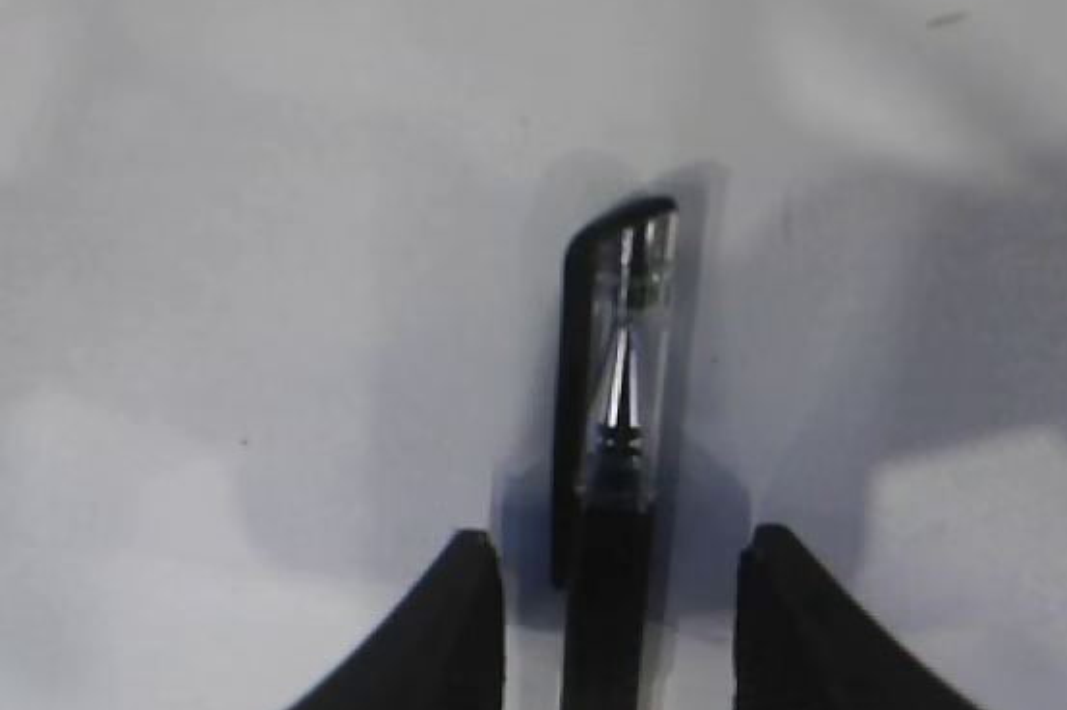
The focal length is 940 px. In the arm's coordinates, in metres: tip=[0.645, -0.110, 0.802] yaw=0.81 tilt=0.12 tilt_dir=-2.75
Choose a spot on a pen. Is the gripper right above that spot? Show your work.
Pen: pixel (612, 512)
Spot straight below the gripper: (612, 555)
Offset right in the image ~ 0.000 m
Offset up in the image ~ 0.007 m
Image right, in the arm's axes = (cos(yaw), sin(yaw)) = (cos(0.81), sin(0.81)) = (0.689, 0.724)
Image up, in the arm's axes = (-sin(yaw), cos(yaw)) = (-0.724, 0.689)
Move = offset right * image right + offset up * image up = 0.000 * (0.689, 0.724) + 0.007 * (-0.724, 0.689) = (-0.005, 0.005) m
Target = tip + move = (0.645, -0.110) + (-0.005, 0.005) = (0.640, -0.105) m
Length of the move = sqrt((-0.005)**2 + 0.005**2) = 0.007 m
Lined up (within 0.02 m)? 0.007 < 0.02, so yes
